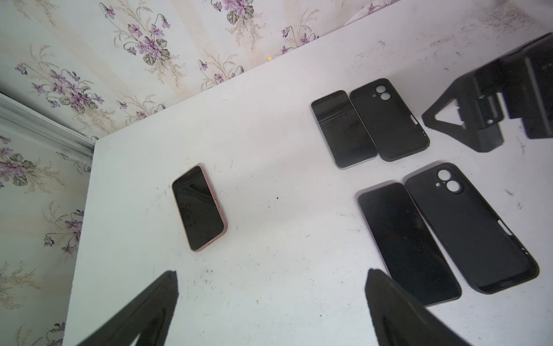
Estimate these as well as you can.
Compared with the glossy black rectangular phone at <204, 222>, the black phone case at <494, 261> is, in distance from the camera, closer.
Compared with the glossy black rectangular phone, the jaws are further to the right in the image.
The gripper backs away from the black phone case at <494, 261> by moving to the left.
